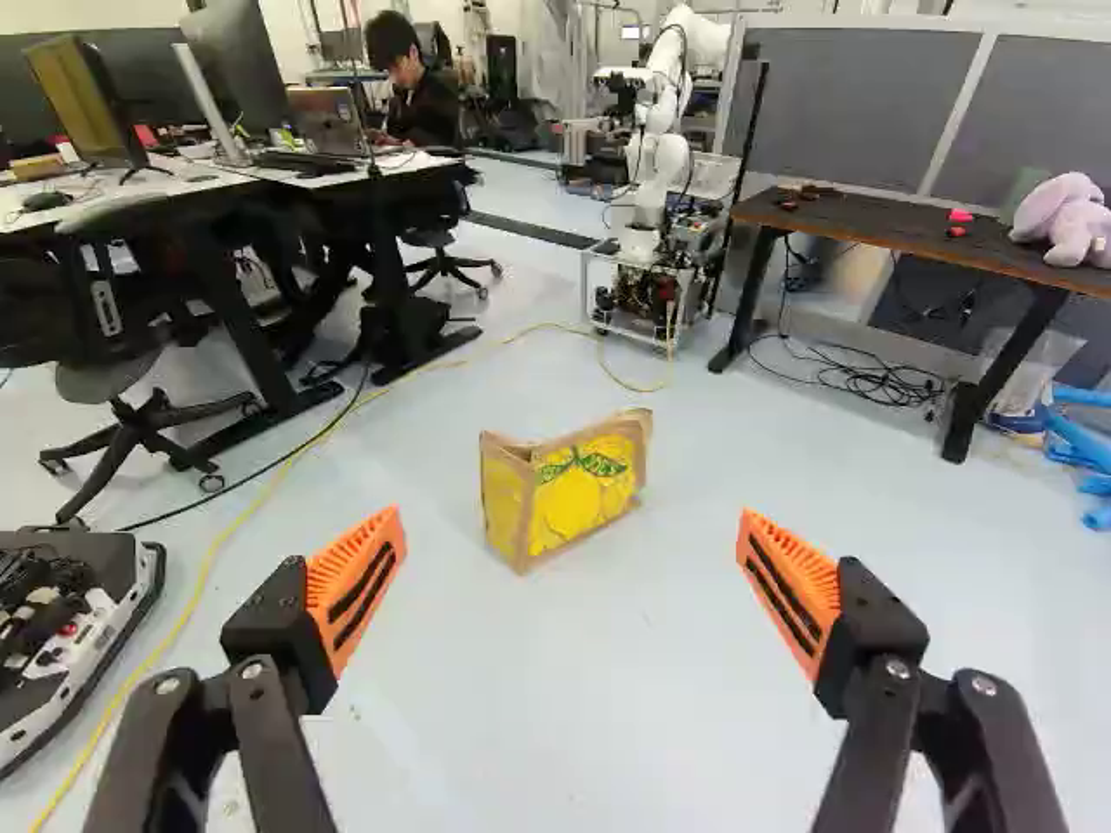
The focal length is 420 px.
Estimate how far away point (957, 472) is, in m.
1.352
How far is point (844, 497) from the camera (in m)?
1.280
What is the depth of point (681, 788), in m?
0.760
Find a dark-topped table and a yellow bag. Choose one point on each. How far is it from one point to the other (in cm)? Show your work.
Dark-topped table: pixel (905, 240), depth ~ 118.5 cm
Yellow bag: pixel (591, 498), depth ~ 113.5 cm
Offset in the image plane ~ 117.4 cm
Depth offset = 118.5 - 113.5 = 5.0 cm
Straight-line distance = sqrt(offset in the image plane**2 + depth offset**2) = sqrt(117.4**2 + 5.0**2) = 117.5 cm
